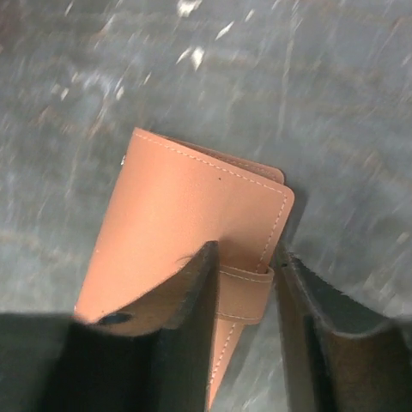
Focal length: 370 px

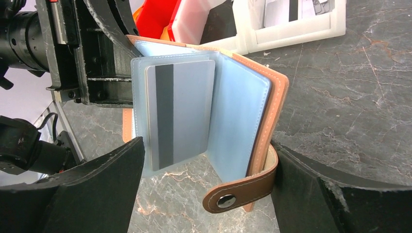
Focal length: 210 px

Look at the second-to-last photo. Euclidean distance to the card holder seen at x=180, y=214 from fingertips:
3 centimeters
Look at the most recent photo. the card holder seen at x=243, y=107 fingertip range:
4 centimeters
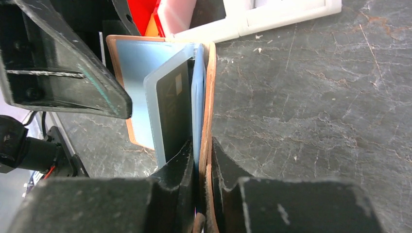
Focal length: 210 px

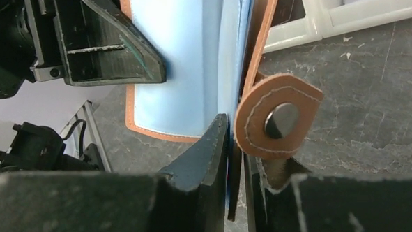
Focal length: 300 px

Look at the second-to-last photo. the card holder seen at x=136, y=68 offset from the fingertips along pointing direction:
4 centimeters
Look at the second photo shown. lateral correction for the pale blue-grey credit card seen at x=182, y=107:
left
